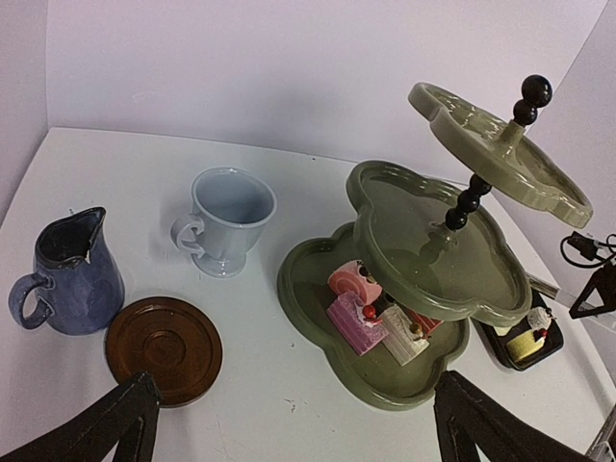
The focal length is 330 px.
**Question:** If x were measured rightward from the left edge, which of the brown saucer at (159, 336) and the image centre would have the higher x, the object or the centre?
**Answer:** The centre

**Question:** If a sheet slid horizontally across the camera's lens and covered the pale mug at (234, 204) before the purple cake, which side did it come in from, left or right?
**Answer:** Left

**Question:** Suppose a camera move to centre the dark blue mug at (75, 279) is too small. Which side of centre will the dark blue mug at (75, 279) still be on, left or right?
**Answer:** Left

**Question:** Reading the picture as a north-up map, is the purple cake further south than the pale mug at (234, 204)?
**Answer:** Yes

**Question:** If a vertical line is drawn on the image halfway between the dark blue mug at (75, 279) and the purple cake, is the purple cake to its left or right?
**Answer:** Right

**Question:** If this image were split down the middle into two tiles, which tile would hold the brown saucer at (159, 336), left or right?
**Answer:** Left

